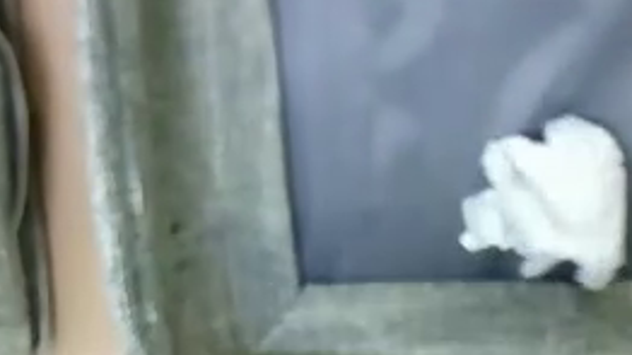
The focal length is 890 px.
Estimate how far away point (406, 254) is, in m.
0.325
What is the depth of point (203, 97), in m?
0.322
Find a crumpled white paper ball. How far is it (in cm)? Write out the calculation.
Position in the image: (548, 204)
Edge pixels: (540, 273), (551, 121)
Apparent size = sqrt((551 - 540)^2 + (273 - 121)^2) = 152 px
True size ≈ 5.1 cm
Depth = focal length * true size / apparent size = 890 * 5.1 / 152 = 29.9 cm
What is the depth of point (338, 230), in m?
0.328
